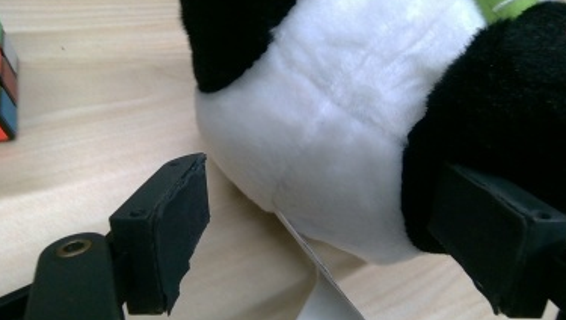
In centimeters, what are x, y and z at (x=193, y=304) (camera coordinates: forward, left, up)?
(13.7, 3.7, -6.0)

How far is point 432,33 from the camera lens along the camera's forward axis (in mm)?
96

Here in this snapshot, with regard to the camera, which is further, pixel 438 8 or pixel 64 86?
pixel 64 86

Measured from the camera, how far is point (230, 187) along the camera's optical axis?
0.168 meters

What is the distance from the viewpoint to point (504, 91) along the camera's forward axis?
83 mm

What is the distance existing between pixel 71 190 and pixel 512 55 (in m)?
0.172

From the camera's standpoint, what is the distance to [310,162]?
10.3 cm

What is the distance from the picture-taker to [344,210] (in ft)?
0.356

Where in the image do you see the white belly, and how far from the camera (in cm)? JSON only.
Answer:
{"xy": [334, 129], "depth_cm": 9.8}

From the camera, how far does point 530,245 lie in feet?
0.200

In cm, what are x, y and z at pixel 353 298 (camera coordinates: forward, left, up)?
(15.5, -3.4, -6.6)

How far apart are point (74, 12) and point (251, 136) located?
174 millimetres

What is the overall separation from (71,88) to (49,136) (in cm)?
3.2

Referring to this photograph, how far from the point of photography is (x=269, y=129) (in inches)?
4.12

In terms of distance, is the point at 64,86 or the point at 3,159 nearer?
the point at 3,159

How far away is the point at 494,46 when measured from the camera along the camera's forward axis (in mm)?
88

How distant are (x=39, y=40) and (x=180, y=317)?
0.172m

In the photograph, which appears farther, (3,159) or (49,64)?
(49,64)
